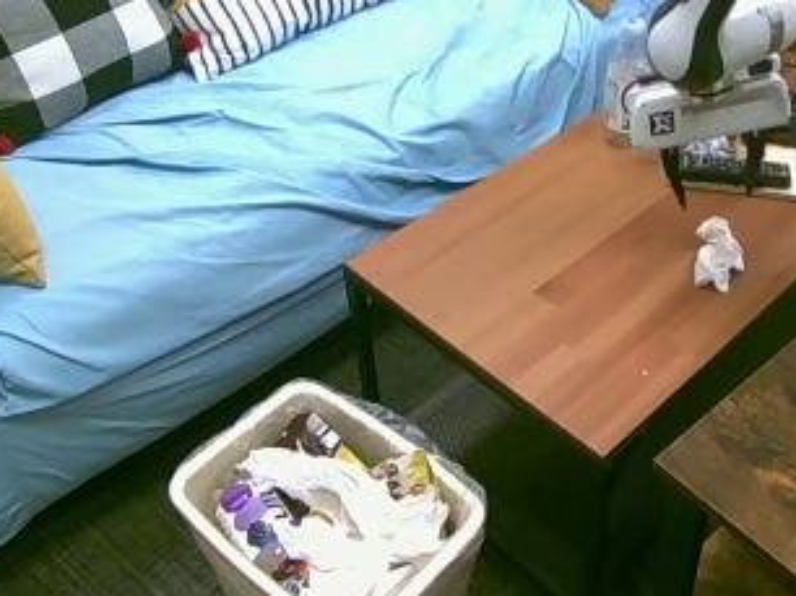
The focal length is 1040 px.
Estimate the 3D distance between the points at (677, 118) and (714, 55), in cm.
20.4
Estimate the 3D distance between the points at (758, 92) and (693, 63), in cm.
22.4
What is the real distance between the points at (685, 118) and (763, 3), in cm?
21.0
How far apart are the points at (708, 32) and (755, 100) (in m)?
0.25
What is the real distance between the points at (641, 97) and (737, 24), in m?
0.20
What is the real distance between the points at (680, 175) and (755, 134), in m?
0.11
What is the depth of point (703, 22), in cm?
103.4
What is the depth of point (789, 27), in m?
1.11
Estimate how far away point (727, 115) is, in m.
1.26
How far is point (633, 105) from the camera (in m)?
1.25
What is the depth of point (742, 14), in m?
1.08
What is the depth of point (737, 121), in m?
1.27
